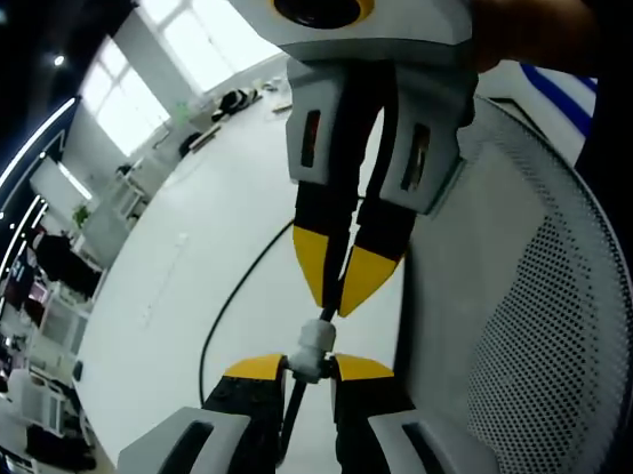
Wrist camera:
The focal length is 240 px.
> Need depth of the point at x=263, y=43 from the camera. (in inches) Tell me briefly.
69.2 inches, roughly.
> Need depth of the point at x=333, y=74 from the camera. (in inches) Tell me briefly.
3.4 inches, roughly.
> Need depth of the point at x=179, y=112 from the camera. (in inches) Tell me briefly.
94.6 inches, roughly.
